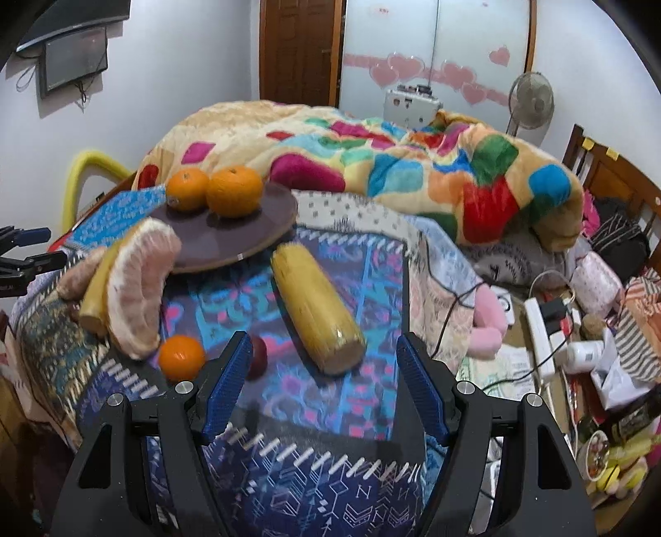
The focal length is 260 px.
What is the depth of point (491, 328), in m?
0.363
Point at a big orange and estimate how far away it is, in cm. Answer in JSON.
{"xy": [235, 191], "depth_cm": 25.3}
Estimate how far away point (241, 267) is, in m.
0.229
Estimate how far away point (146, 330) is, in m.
0.152
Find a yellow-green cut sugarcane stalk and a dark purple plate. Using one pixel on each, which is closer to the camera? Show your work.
Yellow-green cut sugarcane stalk: pixel (331, 336), depth: about 14.5 cm
Dark purple plate: pixel (212, 241), depth: about 25.0 cm
Depths: 14.5 < 25.0
Answer: yellow-green cut sugarcane stalk
